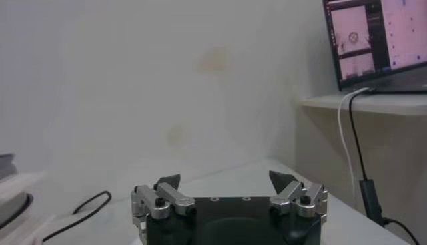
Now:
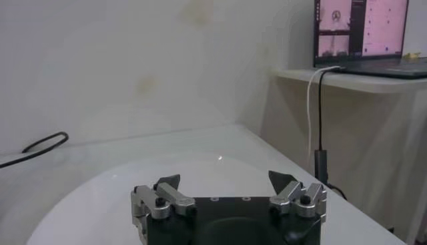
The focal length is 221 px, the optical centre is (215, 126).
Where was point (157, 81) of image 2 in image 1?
[186, 130]
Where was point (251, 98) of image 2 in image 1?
[280, 131]
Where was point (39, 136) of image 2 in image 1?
[87, 197]
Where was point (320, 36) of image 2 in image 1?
[341, 60]
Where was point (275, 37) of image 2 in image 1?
[293, 68]
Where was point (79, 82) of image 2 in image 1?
[117, 143]
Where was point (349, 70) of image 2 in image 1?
[380, 91]
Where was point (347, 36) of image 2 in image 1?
[370, 54]
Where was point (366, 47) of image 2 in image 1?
[394, 60]
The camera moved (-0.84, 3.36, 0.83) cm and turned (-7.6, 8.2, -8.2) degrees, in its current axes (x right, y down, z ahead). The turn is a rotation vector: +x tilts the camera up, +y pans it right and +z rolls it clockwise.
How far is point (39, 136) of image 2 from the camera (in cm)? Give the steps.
In image 1: (87, 197)
Lens distortion: small
With the camera's turn undone = (87, 197) rotated by (7.6, -8.2, 8.2) degrees = (38, 149)
Parallax in y = 149 − 136 = 13 px
Pixels from centre = 149 − 126 = 23 px
Depth = (focal length × move down − pixels from centre × move ahead) / parallax = (221 × 3.36 − 23 × 0.83) / 13 = (742.56 − 19.09) / 13 = 723.47 / 13 = 55.7 cm
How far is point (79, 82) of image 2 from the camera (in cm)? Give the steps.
In image 1: (117, 143)
Lens distortion: small
With the camera's turn undone = (117, 143) rotated by (7.6, -8.2, 8.2) degrees = (77, 96)
Parallax in y = 96 − 82 = 14 px
Pixels from centre = 96 − 126 = -30 px
Depth = (focal length × move down − pixels from centre × move ahead) / parallax = (221 × 3.36 − (-30) × 0.83) / 14 = (742.56 − (-24.9)) / 14 = 767.46 / 14 = 54.8 cm
